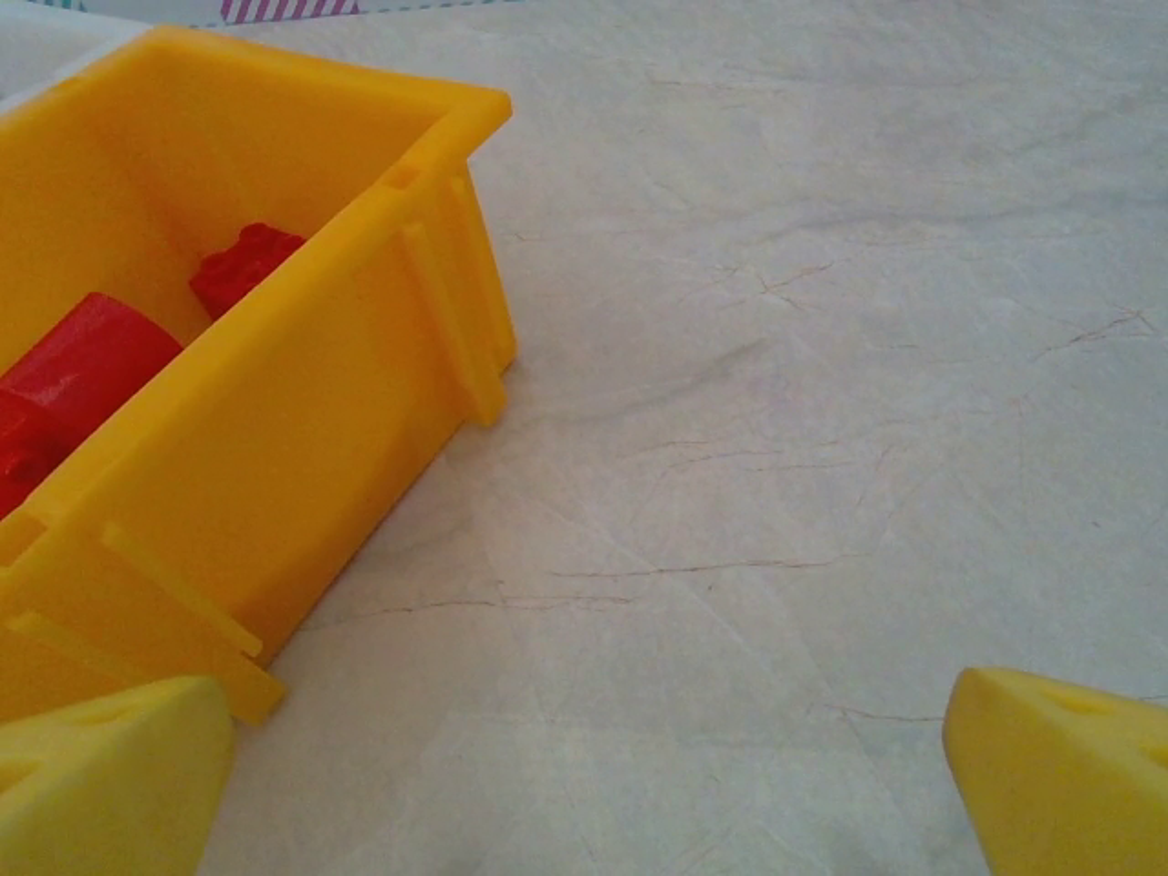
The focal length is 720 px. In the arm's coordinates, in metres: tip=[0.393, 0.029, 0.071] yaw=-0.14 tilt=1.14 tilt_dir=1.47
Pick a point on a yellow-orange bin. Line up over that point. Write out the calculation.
Yellow-orange bin: at (312, 420)
Where the gripper would land: (618, 810)
Gap right in the image ≈ -0.054 m
Gap up in the image ≈ 0.061 m
Image right, in the arm's axes = (cos(yaw), sin(yaw)) = (cos(-0.14), sin(-0.14)) = (0.990, -0.140)
Image up, in the arm's axes = (-sin(yaw), cos(yaw)) = (0.140, 0.990)
Move = gap right * image right + gap up * image up = -0.054 * (0.990, -0.140) + 0.061 * (0.140, 0.990) = (-0.045, 0.068) m
Target = tip + move = (0.393, 0.029) + (-0.045, 0.068) = (0.348, 0.097) m
Distance to move = sqrt((-0.045)^2 + 0.068^2) = 0.082 m
Lined up already (within 0.02 m)? 0.082 >= 0.02, so no
